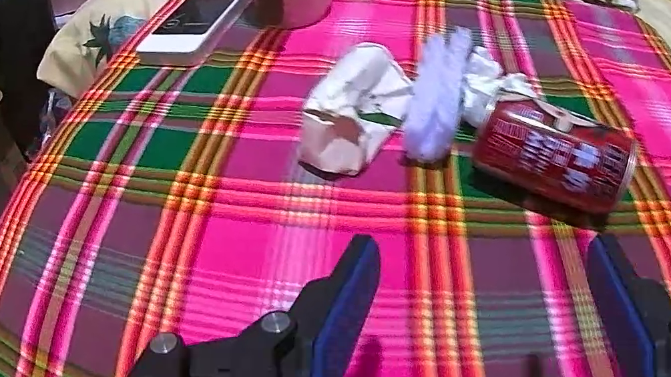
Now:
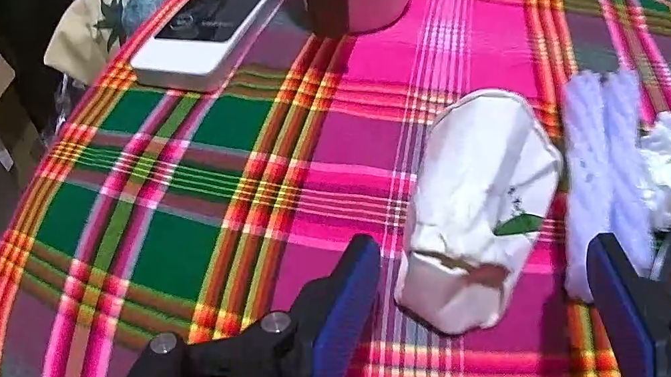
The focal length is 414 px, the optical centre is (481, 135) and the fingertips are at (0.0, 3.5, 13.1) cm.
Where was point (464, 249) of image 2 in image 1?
[329, 106]
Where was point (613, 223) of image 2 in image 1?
[432, 108]
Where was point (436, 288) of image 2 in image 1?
[315, 136]
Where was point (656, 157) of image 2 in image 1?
[477, 77]
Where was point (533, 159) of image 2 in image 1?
[392, 82]
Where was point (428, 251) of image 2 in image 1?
[310, 110]
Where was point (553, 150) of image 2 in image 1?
[408, 80]
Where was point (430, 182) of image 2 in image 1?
[319, 85]
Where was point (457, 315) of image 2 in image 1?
[331, 159]
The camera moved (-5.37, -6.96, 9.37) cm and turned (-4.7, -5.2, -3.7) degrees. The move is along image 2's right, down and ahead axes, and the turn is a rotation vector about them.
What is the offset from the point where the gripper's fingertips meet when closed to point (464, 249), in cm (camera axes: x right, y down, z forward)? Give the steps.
Match in image 1: (329, 106)
Lens distortion: small
With the camera's turn undone = (329, 106) rotated by (4.7, 5.2, 3.7) degrees = (372, 64)
Shift in y = 64 - 249 = -185 px
Pixels from centre = 64 - 135 = -71 px
Depth = (focal length × move down - pixels from centre × move ahead) / shift = (414 × (-6.96) - (-71) × 9.37) / (-185) = (-2881.44 - (-665.27)) / (-185) = -2216.17 / (-185) = 12.0 cm
Right of the camera = (x - centre x) × depth / focal length = (464 - 481) × 12.0 / 414 = -0.5 cm
Down from the camera = (y - centre y) × depth / focal length = (249 - 135) × 12.0 / 414 = 3.3 cm
Offset = (right, down, depth) - fingertips = (-0.5, 3.3, 12.0) - (0.0, 3.5, 13.1) = (-0.5, -0.2, -1.1) cm
Would the fingertips close on that exact spot? yes
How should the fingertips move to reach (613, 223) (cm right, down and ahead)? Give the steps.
Match in image 1: (432, 108)
Lens distortion: small
With the camera's turn undone = (432, 108) rotated by (4.7, 5.2, 3.7) degrees = (472, 72)
Shift in y = 72 - 223 = -151 px
Pixels from centre = 72 - 135 = -63 px
Depth = (focal length × move down - pixels from centre × move ahead) / shift = (414 × (-6.96) - (-63) × 9.37) / (-151) = (-2881.44 - (-590.31)) / (-151) = -2291.13 / (-151) = 15.2 cm
Right of the camera ≈ 5.1 cm
Down from the camera ≈ 3.4 cm
Offset = (right, down, depth) - fingertips = (5.1, 3.4, 15.2) - (0.0, 3.5, 13.1) = (5.1, -0.1, 2.1) cm
Would the fingertips close on that exact spot? no
